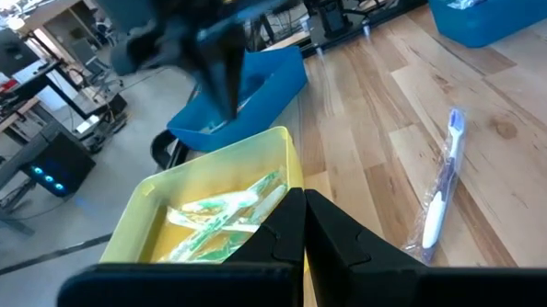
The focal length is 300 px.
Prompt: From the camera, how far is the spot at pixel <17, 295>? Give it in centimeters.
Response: Approximately 213.3 centimeters.

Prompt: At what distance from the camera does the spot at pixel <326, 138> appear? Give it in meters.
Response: Around 0.441 meters.

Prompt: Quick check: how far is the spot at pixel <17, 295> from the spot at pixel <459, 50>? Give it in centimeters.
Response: It comes to 295.6 centimeters.

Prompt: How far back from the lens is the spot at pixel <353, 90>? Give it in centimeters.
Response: It's about 50.2 centimeters away.

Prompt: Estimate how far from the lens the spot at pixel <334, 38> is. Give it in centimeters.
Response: I'd say 64.6 centimeters.

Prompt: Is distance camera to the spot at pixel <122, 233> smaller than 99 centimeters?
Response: Yes.

